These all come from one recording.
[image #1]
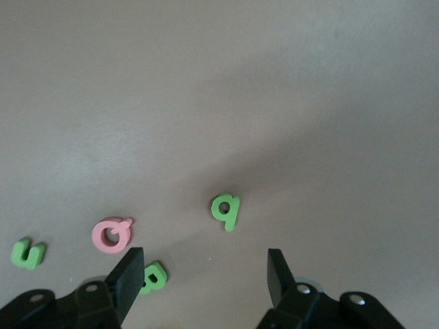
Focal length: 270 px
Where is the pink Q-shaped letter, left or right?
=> left
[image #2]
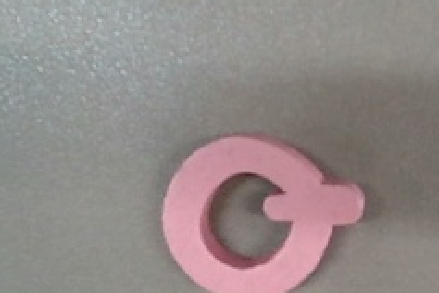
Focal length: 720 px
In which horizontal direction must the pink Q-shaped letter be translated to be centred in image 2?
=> left
